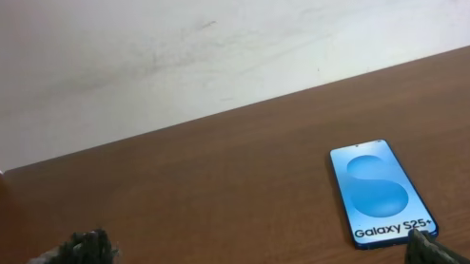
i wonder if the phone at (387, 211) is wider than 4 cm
Yes.

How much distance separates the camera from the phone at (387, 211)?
Roughly 30.2 cm from the viewpoint.

